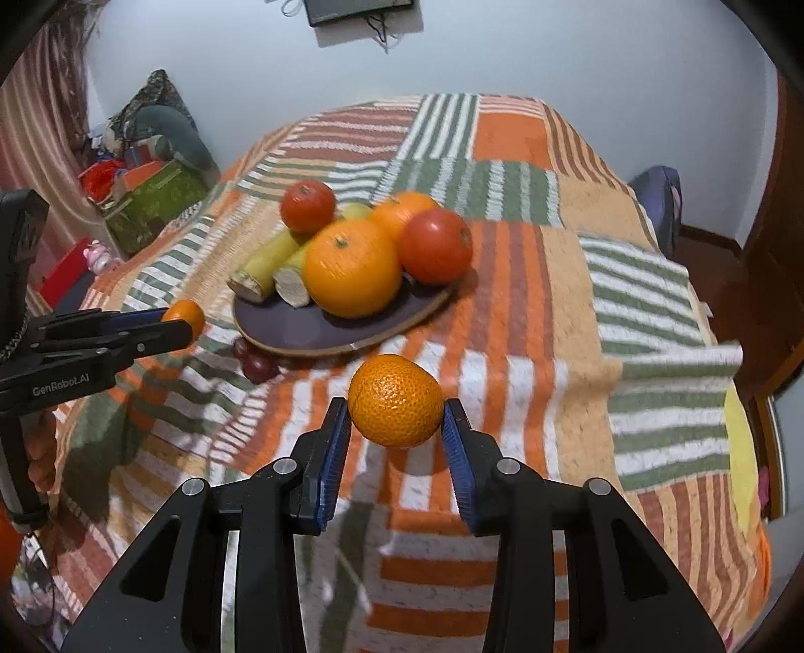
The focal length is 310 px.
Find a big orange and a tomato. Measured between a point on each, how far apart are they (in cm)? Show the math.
Big orange: at (395, 400), depth: about 10.1 cm
Tomato: at (308, 202), depth: about 22.0 cm
Gap in the image plane: about 14.0 cm
Depth gap = 22.0 - 10.1 = 11.9 cm
Total distance = sqrt(gap in the image plane^2 + depth gap^2) = sqrt(14.0^2 + 11.9^2) = 18.4 cm
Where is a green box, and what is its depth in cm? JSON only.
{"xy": [138, 218], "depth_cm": 101.0}
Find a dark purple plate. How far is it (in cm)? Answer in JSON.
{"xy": [283, 329], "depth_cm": 21.5}
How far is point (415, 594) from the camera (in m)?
0.10
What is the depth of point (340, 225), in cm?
19.5
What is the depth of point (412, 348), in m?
0.18
